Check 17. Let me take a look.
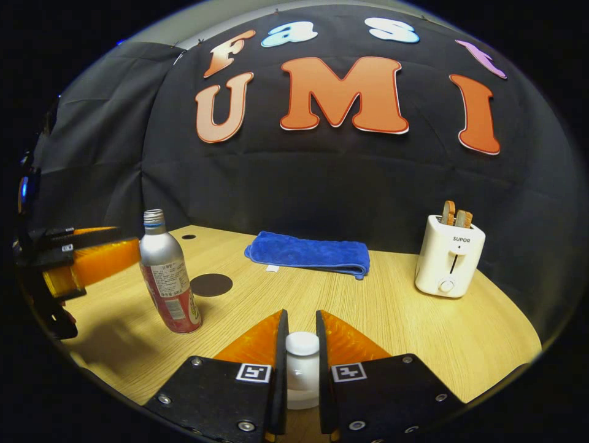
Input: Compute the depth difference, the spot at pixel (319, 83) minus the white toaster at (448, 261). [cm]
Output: Around 15.3 centimeters deeper.
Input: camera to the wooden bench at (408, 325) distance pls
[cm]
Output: Its depth is about 22.5 centimeters.
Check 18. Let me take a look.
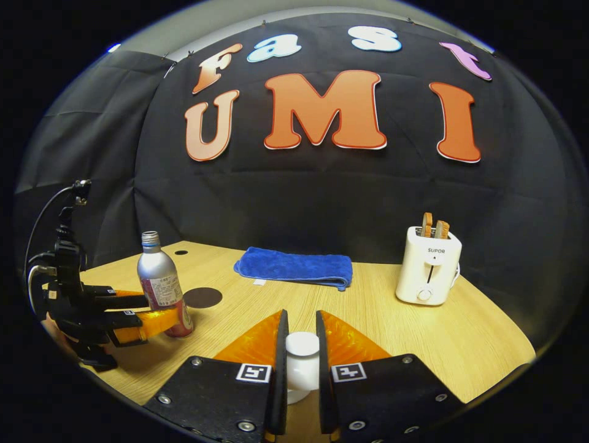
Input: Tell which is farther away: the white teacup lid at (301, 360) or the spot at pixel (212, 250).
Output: Farther: the spot at pixel (212, 250)
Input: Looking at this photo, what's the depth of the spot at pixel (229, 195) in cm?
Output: 64.3 centimeters, roughly.
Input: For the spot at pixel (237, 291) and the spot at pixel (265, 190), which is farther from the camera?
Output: The spot at pixel (265, 190) is the farther one.
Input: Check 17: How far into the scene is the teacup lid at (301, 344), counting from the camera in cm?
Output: I'd say 9.7 centimeters.
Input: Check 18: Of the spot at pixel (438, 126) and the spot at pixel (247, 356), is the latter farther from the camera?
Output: No
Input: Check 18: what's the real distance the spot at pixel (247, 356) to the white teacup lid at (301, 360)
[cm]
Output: approx 3.2 centimeters
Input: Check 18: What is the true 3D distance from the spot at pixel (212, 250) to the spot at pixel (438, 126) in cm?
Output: 88.8 centimeters or so.
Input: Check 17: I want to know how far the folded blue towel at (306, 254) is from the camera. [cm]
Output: Its depth is about 50.1 centimeters.
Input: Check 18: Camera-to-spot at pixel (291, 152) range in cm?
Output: Approximately 52.9 centimeters.
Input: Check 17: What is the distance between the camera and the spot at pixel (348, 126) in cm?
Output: The depth is 43.4 centimeters.
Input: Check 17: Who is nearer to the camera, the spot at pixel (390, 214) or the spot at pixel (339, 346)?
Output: It looks like the spot at pixel (339, 346) is nearer.
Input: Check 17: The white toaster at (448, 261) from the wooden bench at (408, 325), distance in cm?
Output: ~14.7 centimeters
